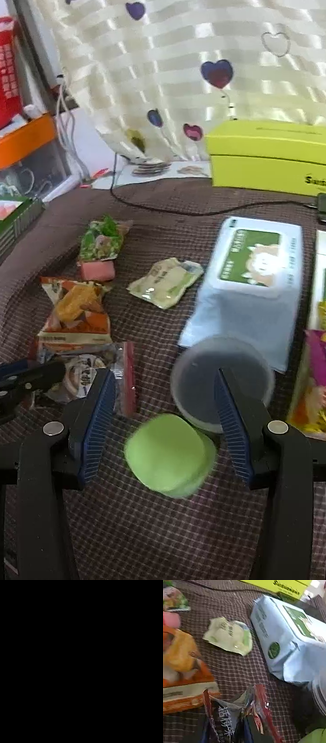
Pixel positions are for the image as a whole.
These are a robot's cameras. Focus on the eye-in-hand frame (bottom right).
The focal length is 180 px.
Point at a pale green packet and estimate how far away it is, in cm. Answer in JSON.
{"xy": [230, 635], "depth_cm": 23.5}
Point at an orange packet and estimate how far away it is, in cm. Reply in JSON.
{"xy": [170, 665], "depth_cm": 14.6}
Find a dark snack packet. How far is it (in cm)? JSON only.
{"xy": [231, 730], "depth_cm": 11.3}
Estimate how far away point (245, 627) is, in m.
0.270
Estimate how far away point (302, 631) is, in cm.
22.3
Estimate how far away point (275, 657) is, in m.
0.231
